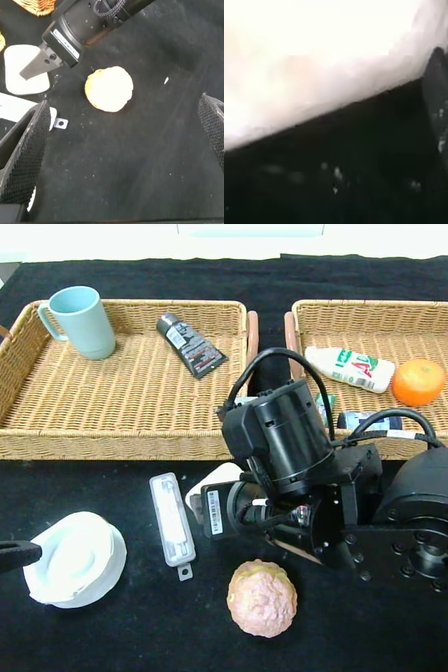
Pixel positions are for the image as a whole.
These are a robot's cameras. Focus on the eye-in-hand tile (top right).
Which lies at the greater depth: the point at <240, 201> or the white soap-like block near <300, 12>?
the point at <240, 201>
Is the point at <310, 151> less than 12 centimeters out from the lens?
no
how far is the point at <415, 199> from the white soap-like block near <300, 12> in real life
6.9 centimeters
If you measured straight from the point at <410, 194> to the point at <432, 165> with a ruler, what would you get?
1.1 centimeters
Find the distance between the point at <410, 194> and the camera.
15.5 centimeters
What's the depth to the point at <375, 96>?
15.3 centimeters
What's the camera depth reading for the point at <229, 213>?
16.5 centimeters
